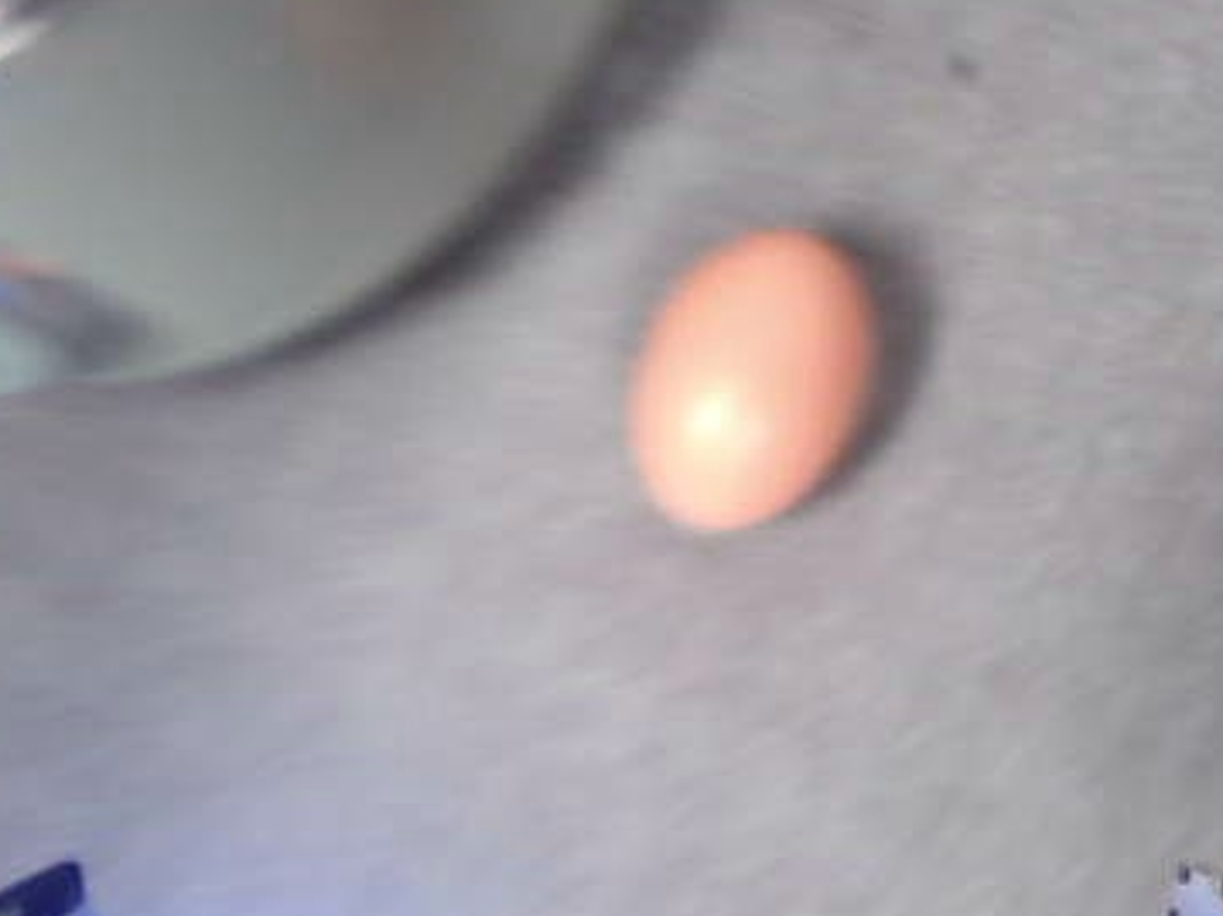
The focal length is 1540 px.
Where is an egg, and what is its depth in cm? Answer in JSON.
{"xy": [753, 374], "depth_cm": 28.9}
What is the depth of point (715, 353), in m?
0.291
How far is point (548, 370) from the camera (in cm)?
33.9
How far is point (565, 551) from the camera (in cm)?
33.1
